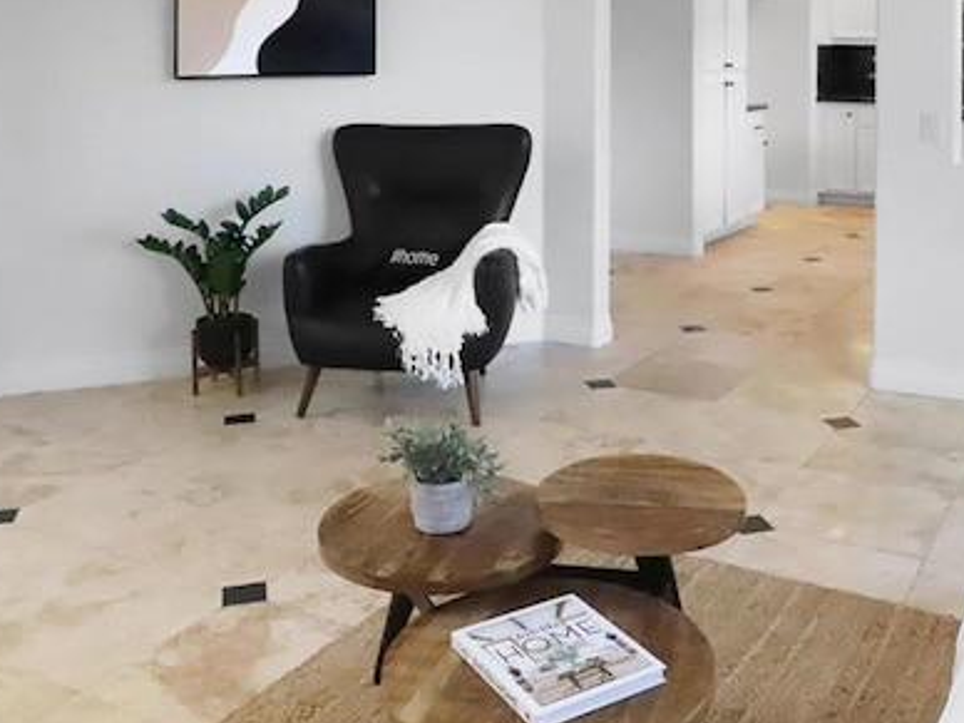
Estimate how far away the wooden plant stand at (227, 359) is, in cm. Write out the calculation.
Edge pixels: (240, 319), (240, 396)
Physical size ~ 29.3 cm
Size in the image = 396 - 319 = 77 px
Focal length ~ 1270 px
Depth = focal length * physical size / size in the image = 1270 * 29.3 / 77 = 483.3 cm
